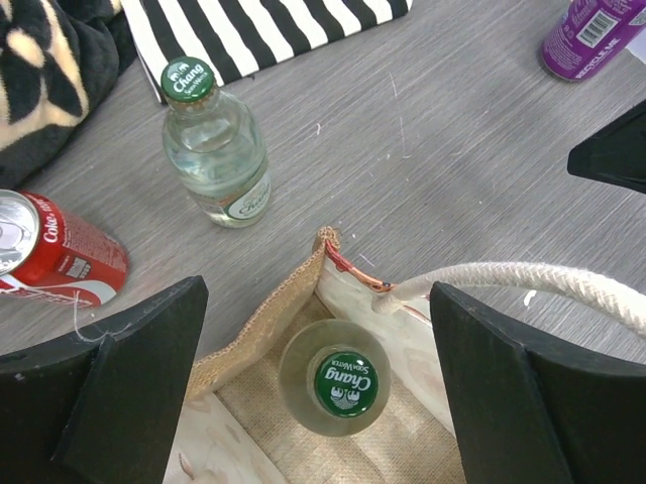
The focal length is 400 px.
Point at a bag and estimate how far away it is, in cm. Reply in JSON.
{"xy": [238, 436], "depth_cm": 27.4}
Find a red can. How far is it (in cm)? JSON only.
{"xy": [57, 259], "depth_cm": 23.9}
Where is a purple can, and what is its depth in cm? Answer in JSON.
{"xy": [596, 29], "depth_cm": 34.8}
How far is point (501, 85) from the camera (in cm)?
40.5
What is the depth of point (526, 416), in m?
0.081
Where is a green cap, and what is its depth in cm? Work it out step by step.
Position in the image: (346, 382)
Edge pixels: (346, 351), (346, 416)
Span in pixels = 416 − 351 = 65 px
Physical span ≈ 2.6 cm
Depth = focal length × physical span ÷ span in pixels = 400 × 2.6 ÷ 65 = 16.0 cm
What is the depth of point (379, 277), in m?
0.346
